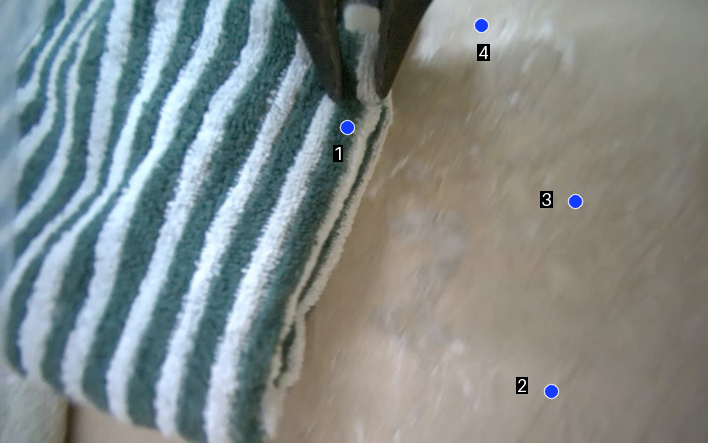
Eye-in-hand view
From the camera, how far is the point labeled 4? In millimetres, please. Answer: 98
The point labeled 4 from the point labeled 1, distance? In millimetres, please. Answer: 66
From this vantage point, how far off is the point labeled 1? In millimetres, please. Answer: 94
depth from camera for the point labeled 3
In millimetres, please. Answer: 90
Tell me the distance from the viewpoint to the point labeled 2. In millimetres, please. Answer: 90
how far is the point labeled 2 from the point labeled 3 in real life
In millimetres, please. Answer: 65
